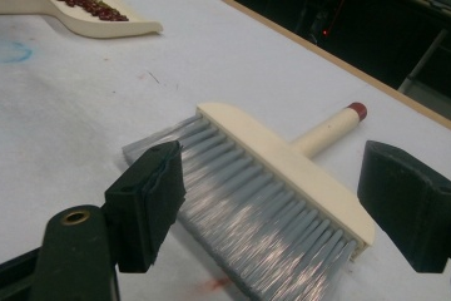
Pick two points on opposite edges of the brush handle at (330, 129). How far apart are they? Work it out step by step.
Actual size ≈ 2.1 cm
Edges: (324, 121), (337, 139)
Size in the image = √((337 − 324)² + (139 − 121)²) = 22 px
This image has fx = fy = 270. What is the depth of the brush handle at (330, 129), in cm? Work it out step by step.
Depth = focal length × actual size / size in the image = 270 × 2.1 / 22 = 25.8 cm
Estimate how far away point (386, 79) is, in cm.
165.4
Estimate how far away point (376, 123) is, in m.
0.331
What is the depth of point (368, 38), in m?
1.701
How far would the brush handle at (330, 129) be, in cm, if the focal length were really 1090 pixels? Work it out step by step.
Depth = focal length × actual size / size in the image = 1090 × 2.1 / 22 = 104.0 cm
